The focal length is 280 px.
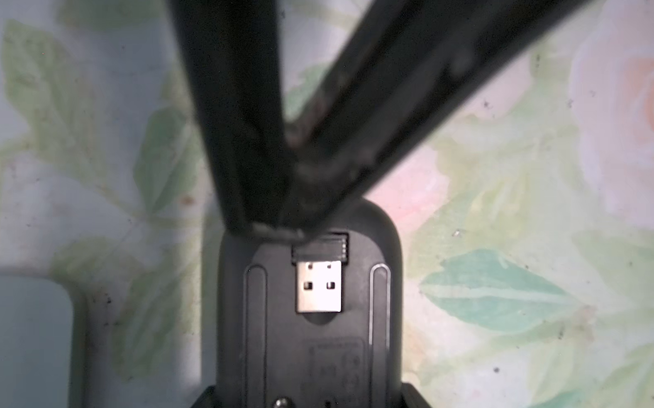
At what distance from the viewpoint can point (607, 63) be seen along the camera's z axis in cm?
11.0

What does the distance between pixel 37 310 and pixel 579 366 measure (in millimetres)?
180

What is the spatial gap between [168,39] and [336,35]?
5.5 centimetres

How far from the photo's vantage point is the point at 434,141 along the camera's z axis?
0.10 metres

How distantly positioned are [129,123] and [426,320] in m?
0.12

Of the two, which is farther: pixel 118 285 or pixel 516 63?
pixel 516 63

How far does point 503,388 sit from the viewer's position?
3.82 inches

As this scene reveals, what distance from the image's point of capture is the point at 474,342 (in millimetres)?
97

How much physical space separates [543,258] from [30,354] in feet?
0.56

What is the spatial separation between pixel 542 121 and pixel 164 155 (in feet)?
0.43

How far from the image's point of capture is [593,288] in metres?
0.10

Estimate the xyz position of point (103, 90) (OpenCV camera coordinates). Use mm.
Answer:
(-73, -34, 90)

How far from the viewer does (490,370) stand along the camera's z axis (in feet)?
0.32

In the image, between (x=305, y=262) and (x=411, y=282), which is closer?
(x=305, y=262)

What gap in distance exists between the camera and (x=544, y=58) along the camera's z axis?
0.11m

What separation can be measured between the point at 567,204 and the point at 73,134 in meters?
0.17

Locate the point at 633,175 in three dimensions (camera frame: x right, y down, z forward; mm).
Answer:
(108, -9, 108)

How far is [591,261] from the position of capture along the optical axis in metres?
0.10

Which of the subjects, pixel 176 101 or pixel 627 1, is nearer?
pixel 176 101

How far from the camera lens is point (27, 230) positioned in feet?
0.28

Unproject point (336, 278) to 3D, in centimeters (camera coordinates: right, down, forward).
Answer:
(0.2, 1.9, 7.2)
